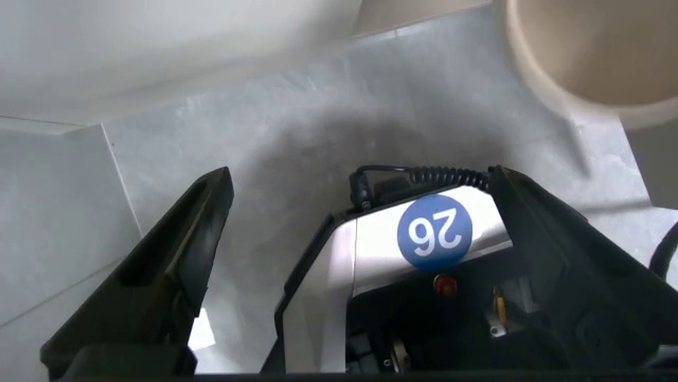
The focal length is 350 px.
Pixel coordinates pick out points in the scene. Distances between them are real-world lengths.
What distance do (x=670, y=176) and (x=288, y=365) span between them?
2.095 feet

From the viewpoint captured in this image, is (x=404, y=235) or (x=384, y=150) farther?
(x=384, y=150)

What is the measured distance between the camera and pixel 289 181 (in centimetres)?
64.6

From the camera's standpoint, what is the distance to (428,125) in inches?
25.77

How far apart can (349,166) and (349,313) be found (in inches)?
11.47

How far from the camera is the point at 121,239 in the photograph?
1.924ft

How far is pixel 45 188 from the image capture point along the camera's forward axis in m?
0.454

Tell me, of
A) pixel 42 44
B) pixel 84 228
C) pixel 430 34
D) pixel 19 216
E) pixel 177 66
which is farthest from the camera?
pixel 430 34

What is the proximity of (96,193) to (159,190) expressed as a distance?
0.320 ft

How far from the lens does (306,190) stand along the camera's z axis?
651mm

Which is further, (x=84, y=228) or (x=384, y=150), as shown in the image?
(x=384, y=150)

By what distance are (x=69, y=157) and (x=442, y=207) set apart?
541 mm

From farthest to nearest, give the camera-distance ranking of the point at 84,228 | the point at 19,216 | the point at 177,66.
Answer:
the point at 84,228 → the point at 19,216 → the point at 177,66

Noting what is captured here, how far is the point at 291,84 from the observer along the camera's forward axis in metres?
0.619

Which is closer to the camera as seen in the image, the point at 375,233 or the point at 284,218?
the point at 375,233

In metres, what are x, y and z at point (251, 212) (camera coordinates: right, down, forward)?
(-0.160, 0.030, 0.647)

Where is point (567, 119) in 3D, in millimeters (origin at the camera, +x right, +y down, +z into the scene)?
(456, -153, 674)

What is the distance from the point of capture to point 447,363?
487 millimetres

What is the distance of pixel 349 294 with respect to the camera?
433 mm

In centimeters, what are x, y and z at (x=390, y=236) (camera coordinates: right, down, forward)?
(6.5, 4.8, 42.5)

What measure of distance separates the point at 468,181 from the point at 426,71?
304 millimetres

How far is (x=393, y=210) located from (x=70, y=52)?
0.335m

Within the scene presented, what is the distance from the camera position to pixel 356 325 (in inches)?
18.32
